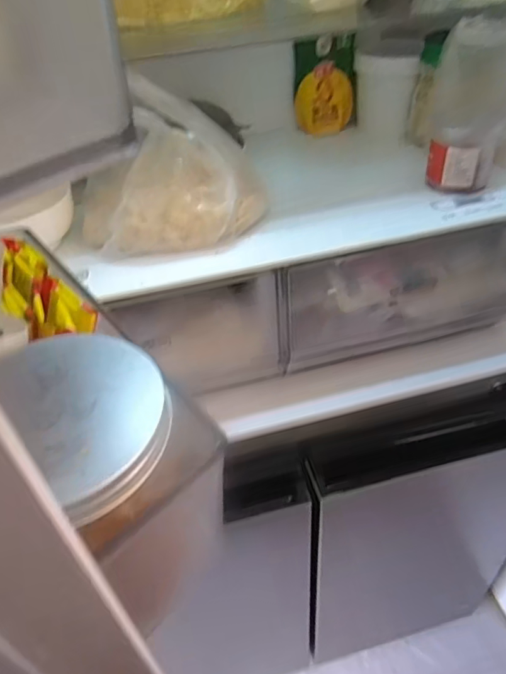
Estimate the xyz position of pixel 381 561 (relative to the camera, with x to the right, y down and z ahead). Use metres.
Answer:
(0.338, 0.593, 1.314)

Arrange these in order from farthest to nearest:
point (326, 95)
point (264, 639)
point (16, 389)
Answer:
point (264, 639) > point (326, 95) > point (16, 389)

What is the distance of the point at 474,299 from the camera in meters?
0.793

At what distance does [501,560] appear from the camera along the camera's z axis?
1.261 metres

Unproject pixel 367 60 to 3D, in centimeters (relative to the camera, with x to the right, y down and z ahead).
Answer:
(18.6, -45.1, 81.0)

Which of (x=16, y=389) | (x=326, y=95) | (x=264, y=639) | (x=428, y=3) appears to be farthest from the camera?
(x=264, y=639)

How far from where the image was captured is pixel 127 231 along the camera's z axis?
577 millimetres

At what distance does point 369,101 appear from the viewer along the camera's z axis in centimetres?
84.5

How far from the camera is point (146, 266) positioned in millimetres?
590

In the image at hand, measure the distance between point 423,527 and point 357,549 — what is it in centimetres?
18.4

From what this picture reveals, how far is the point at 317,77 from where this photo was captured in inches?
32.40

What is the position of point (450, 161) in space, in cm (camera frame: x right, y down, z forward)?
(25.4, -22.6, 63.8)

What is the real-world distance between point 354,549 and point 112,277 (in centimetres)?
106.1

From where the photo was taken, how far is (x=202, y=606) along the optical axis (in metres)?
1.199

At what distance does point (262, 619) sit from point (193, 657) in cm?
18.1

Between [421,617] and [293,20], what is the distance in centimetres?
136.2

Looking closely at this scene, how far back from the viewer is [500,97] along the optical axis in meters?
0.683

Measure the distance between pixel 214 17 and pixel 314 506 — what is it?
657 millimetres

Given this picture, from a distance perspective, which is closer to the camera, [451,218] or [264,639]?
[451,218]

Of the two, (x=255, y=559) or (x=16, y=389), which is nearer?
(x=16, y=389)

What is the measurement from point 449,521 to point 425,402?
0.620 meters

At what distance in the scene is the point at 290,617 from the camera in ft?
3.979

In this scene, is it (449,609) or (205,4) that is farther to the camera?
(449,609)
